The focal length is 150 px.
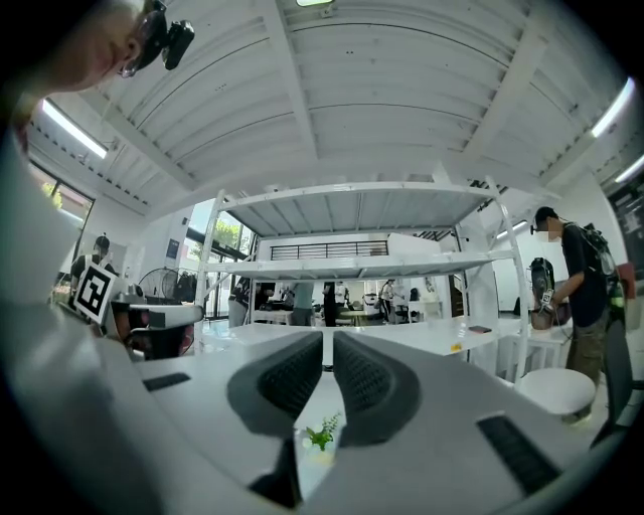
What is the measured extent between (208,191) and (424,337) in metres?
2.842

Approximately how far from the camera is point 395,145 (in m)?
1.457

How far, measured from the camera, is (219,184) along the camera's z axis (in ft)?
5.602

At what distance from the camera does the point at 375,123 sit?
122.7cm

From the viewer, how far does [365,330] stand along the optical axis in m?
1.066

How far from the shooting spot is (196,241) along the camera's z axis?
147.22 inches

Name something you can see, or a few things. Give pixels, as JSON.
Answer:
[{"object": "plant", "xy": [322, 436]}, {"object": "thin slit", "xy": [328, 368]}]

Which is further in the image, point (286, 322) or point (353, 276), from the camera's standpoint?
point (286, 322)

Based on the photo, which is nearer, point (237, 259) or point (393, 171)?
point (393, 171)

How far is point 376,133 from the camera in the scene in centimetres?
134.4

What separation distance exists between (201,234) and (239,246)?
1919mm

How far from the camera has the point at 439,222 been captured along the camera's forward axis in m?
1.168

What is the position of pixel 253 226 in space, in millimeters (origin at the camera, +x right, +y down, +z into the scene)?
(-653, -266, 1259)

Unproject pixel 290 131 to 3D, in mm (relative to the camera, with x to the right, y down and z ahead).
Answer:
(-385, -1340, 1322)

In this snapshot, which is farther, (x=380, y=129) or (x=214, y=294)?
(x=214, y=294)

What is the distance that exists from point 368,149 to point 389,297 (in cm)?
492.8

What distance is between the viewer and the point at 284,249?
7.733 m

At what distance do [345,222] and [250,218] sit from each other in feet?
2.560
